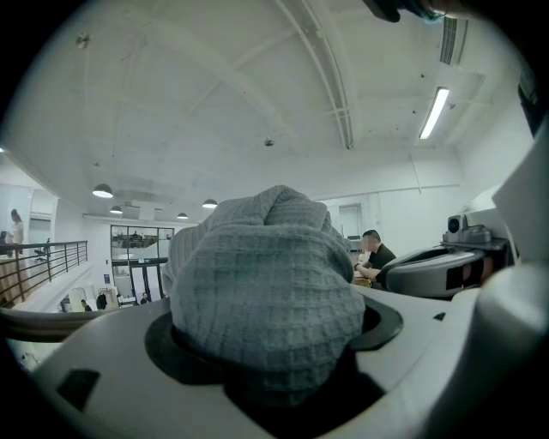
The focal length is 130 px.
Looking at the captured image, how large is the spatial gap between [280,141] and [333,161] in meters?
1.463

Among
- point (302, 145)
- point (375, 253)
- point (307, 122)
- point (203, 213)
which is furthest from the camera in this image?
point (203, 213)

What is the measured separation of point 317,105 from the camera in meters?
1.888

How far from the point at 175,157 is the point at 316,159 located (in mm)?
4060

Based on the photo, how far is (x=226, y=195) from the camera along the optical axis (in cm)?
499.6

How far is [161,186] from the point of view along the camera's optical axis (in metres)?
3.974

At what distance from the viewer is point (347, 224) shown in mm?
5087

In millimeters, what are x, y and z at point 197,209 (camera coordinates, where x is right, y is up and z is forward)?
(-4252, 658, 6275)

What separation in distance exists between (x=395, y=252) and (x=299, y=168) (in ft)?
10.938

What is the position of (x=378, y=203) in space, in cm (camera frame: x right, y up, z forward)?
(242.4, 43.6, 259.7)

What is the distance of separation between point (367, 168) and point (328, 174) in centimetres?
100.7

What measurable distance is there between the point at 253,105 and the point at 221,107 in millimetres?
633

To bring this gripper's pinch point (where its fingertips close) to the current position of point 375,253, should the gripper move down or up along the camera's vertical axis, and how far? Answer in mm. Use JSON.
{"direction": "down", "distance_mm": 330}

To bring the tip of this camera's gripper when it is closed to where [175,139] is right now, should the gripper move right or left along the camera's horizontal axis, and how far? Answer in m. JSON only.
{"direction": "left", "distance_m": 2.497}

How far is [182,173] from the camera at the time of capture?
3652mm

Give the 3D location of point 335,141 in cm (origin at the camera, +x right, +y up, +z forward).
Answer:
(150.8, 207.9, 282.5)

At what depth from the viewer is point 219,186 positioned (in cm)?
484.1

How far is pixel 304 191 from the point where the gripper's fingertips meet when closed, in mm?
3582

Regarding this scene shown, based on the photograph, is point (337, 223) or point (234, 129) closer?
point (234, 129)

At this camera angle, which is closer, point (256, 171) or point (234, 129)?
point (234, 129)

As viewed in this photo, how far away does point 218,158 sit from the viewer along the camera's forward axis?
3426 millimetres

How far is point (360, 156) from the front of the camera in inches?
106.58

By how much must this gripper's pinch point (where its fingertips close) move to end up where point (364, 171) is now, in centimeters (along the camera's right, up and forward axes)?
(212.6, 128.1, 258.7)

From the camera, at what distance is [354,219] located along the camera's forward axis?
493.6 cm

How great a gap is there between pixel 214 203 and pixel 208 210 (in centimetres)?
275.0

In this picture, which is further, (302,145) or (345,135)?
(302,145)

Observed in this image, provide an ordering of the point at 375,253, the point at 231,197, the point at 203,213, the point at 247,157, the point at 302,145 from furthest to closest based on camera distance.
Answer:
the point at 203,213
the point at 231,197
the point at 247,157
the point at 302,145
the point at 375,253
